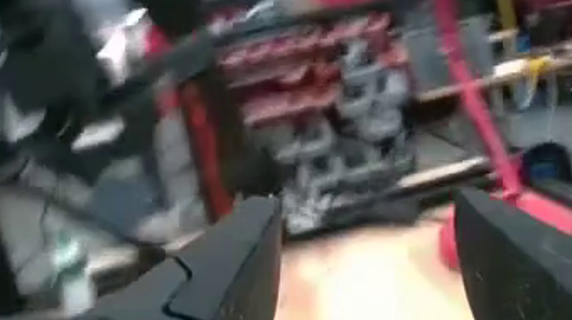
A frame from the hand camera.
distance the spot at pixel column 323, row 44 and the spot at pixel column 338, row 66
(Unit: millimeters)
around 111 millimeters
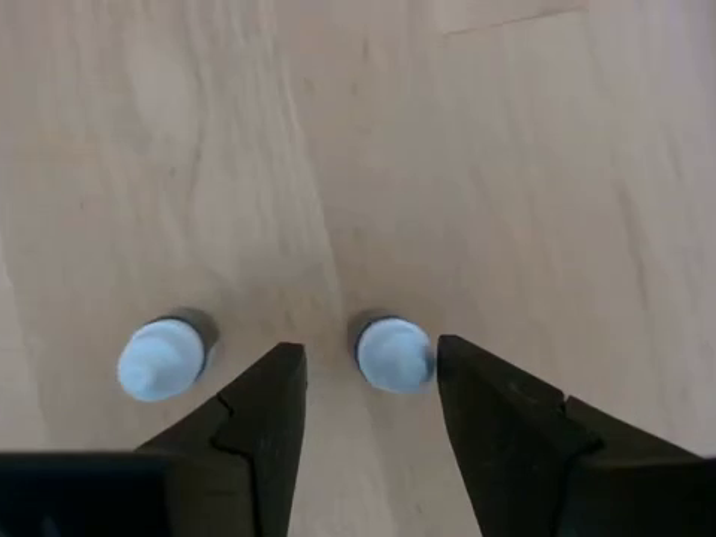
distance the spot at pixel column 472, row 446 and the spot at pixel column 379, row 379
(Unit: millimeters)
around 27 millimeters
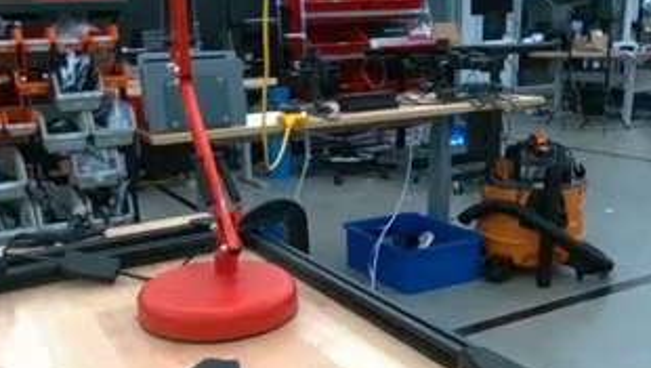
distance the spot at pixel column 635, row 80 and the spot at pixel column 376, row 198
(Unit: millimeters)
around 2780 millimeters
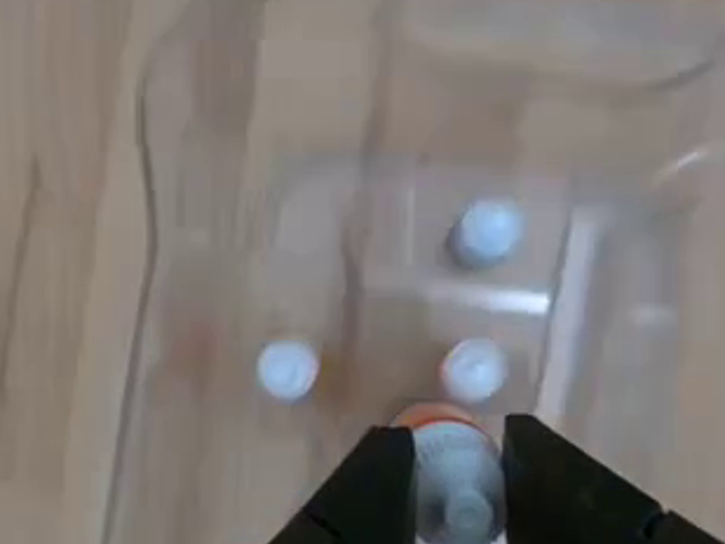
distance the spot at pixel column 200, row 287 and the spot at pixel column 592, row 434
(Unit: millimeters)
around 144 millimeters
